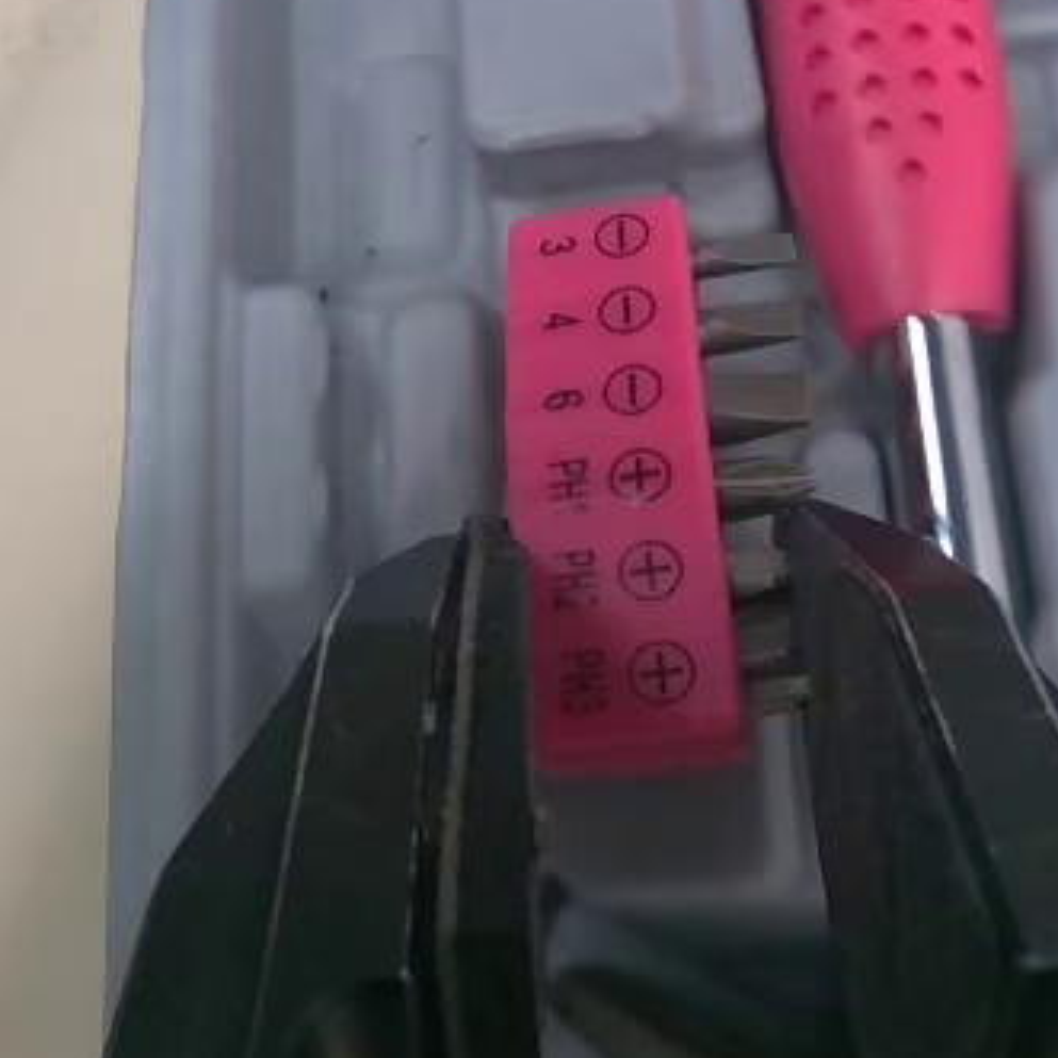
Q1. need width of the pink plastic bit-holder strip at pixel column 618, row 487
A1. 1.7 centimetres

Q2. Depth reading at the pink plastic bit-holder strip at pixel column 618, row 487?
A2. 10.2 centimetres

